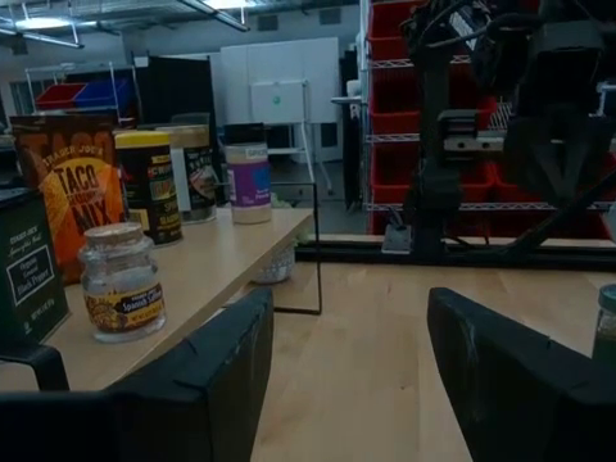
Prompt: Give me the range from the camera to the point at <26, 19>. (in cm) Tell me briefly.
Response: Looks like 479.0cm.

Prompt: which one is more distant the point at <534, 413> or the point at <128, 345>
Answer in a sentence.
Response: It would be the point at <128, 345>.

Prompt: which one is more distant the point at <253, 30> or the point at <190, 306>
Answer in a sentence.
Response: The farther one is the point at <253, 30>.

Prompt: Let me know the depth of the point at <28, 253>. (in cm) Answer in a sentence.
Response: Its depth is about 22.1cm.

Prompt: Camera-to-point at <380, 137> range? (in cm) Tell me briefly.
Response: Somewhere near 197.7cm.

